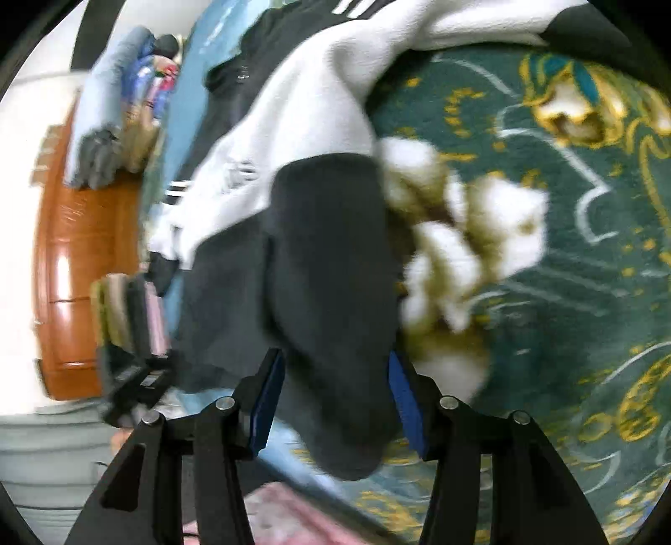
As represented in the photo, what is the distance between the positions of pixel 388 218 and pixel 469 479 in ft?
0.413

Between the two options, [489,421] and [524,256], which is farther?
[524,256]

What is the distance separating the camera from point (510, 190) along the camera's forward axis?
9.1 centimetres

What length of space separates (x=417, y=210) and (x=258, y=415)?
0.383 ft

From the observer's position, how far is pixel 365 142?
12.1 centimetres

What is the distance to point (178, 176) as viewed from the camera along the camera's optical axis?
0.372 metres

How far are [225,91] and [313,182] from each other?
277 mm

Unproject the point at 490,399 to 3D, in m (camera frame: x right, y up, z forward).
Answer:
(0.078, -0.056, 0.104)

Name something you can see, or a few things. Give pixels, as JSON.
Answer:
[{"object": "carpet", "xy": [566, 294]}]

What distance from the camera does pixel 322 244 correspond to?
122 mm

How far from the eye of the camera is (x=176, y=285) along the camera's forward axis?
0.436 m

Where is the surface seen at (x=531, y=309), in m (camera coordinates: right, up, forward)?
(0.088, -0.009, 0.090)

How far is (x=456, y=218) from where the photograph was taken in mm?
111

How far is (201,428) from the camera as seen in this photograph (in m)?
0.062

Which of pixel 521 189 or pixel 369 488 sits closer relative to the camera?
pixel 521 189

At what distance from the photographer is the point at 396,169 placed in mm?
129

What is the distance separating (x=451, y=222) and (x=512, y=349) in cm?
6.8

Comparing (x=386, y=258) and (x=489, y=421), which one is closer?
(x=489, y=421)
